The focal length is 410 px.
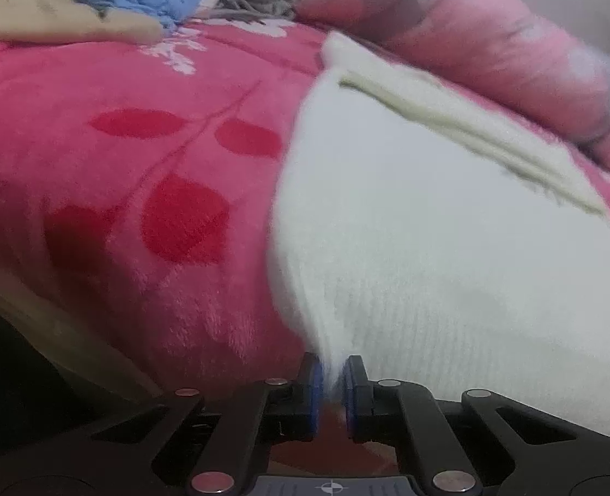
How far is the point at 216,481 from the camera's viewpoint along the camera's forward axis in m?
0.059

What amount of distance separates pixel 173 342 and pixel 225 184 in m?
0.082

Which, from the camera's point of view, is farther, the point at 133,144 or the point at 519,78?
the point at 519,78

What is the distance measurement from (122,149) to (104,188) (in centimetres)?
2.6

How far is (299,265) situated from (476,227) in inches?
5.35

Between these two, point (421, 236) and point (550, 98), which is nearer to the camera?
point (421, 236)

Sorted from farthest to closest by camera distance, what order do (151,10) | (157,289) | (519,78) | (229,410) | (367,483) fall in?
(519,78), (151,10), (157,289), (229,410), (367,483)

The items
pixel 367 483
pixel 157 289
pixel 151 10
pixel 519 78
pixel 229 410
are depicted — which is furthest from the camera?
pixel 519 78

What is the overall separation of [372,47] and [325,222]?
2.085ft

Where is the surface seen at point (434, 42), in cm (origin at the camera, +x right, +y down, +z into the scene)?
(23.3, -38.5, 66.5)

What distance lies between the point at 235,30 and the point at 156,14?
0.129m

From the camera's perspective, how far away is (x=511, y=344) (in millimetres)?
183

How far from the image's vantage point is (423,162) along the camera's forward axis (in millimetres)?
297

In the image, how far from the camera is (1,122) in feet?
0.581

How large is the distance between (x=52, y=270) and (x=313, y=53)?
1.442ft

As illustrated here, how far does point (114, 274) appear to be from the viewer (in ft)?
0.589

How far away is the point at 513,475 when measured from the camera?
2.20 inches

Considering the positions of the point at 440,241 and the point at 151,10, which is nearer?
the point at 440,241

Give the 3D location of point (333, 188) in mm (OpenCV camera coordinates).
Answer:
(15, -32, 218)

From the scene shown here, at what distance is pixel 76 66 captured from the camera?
0.238 m

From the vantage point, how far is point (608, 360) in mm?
192

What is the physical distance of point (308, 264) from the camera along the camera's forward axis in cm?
17.6

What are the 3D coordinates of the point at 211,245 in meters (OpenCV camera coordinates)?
(-0.042, -0.001, 0.182)
